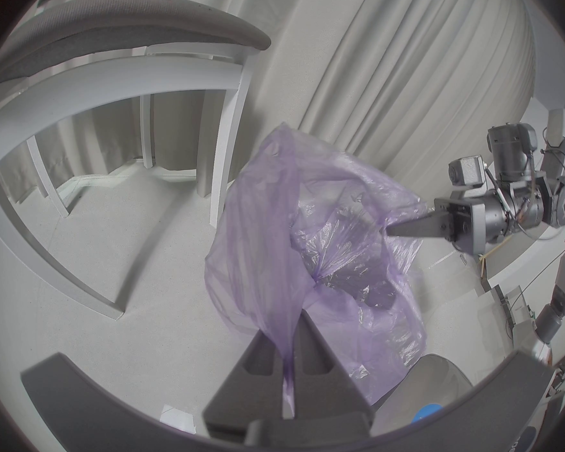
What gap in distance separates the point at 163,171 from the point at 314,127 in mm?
542

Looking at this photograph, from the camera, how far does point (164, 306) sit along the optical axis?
0.955ft

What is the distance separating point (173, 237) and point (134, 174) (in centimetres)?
32.3

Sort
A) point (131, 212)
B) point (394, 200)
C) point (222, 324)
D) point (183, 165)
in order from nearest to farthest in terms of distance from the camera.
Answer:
point (394, 200)
point (222, 324)
point (131, 212)
point (183, 165)

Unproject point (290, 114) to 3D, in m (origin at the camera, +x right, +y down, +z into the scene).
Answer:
(0.020, -0.296, 0.393)

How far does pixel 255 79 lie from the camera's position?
1.121 ft

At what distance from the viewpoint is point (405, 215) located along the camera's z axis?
115mm

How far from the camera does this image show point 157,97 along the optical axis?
323 millimetres

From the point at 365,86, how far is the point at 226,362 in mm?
745

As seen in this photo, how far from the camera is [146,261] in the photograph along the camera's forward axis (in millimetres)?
330

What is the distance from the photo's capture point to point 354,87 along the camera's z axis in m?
0.35

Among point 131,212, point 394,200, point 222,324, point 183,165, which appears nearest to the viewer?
point 394,200

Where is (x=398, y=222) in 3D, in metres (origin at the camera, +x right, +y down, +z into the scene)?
(0.094, -0.003, 0.119)

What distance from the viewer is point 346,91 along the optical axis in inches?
14.18

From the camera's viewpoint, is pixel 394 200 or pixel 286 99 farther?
pixel 286 99

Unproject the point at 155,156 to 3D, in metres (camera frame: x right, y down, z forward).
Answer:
(-0.475, -0.254, 0.499)

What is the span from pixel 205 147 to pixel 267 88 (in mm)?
224

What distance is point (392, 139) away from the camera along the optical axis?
0.54 m

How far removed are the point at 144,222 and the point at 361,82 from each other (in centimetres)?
71.7

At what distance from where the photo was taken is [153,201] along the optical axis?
1.415 ft

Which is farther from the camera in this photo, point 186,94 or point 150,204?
point 150,204

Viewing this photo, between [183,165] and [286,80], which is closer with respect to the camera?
[286,80]

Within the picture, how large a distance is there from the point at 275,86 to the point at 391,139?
1.614ft
